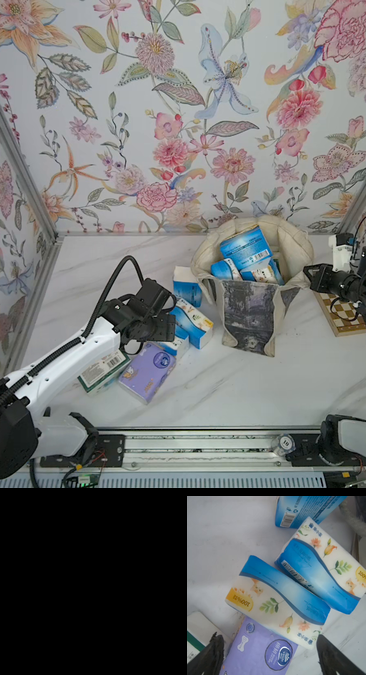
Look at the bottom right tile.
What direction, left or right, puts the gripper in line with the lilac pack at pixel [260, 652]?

left

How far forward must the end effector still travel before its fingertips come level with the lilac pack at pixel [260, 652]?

0.04 metres

